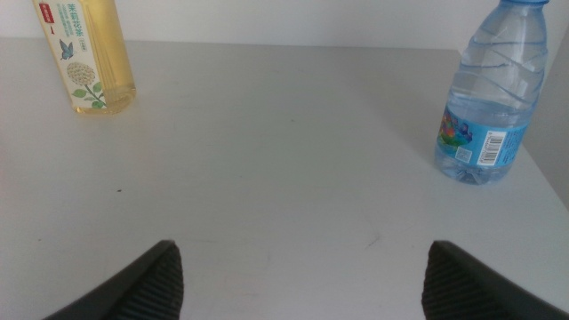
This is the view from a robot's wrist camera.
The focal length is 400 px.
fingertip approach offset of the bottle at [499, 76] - 20 cm.
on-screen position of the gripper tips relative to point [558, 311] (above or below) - Above.
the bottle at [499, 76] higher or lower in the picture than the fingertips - Higher.
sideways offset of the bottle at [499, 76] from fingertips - Right: 15 cm.
